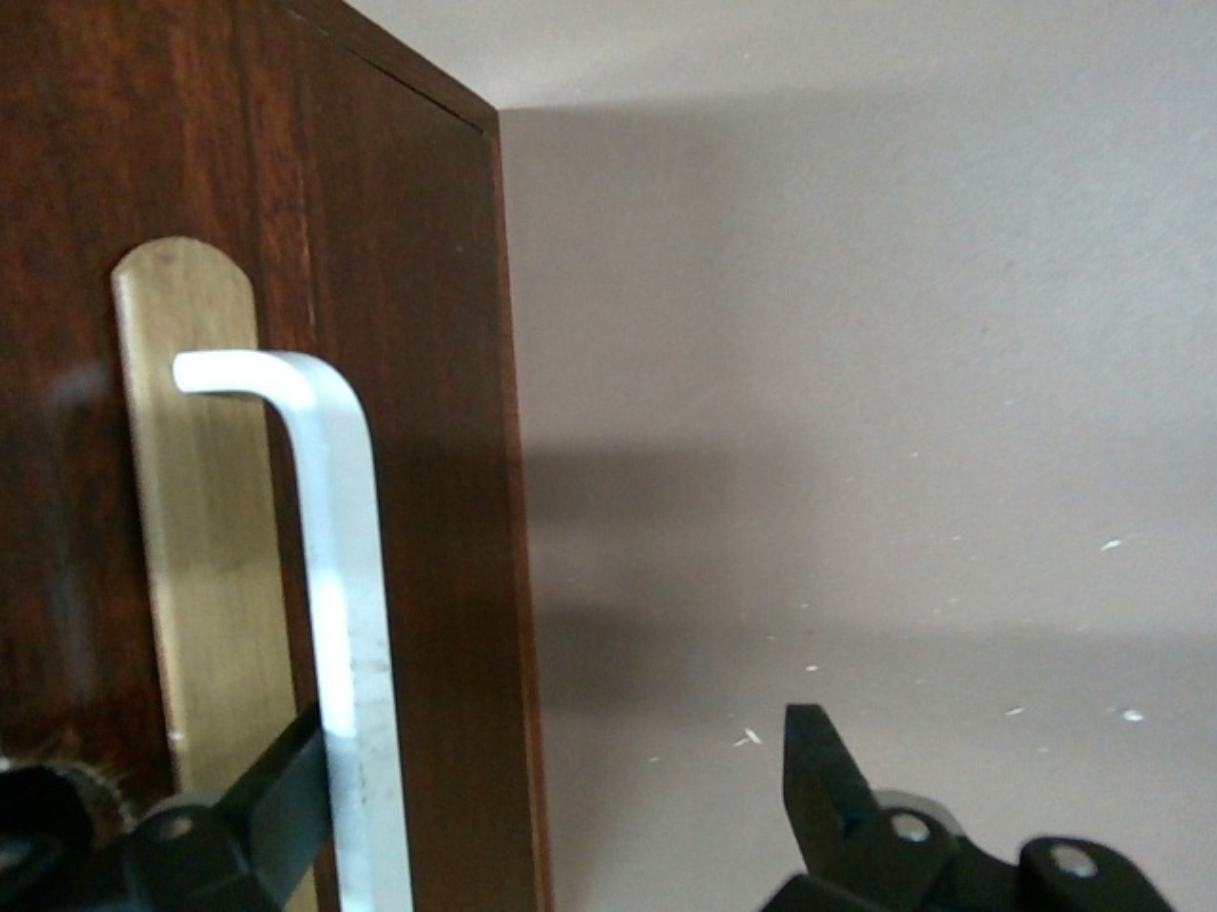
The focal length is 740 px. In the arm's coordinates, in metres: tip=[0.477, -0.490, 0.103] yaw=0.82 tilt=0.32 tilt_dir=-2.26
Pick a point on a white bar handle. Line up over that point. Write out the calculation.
White bar handle: at (314, 399)
Where the gripper would land: (685, 599)
Error right in the picture ≈ -0.029 m
Error up in the picture ≈ 0.077 m
Picture right, in the arm's axes = (cos(yaw), sin(yaw)) = (cos(0.82), sin(0.82)) = (0.682, 0.731)
Picture up, in the arm's axes = (-sin(yaw), cos(yaw)) = (-0.731, 0.682)
Move = error right * picture right + error up * picture up = -0.029 * (0.682, 0.731) + 0.077 * (-0.731, 0.682) = (-0.076, 0.031) m
Goal = tip + move = (0.477, -0.490) + (-0.076, 0.031) = (0.401, -0.459) m
Length of the move = sqrt((-0.076)^2 + 0.031^2) = 0.082 m
Lined up to begin with (within 0.02 m)? 0.082 >= 0.02, so no
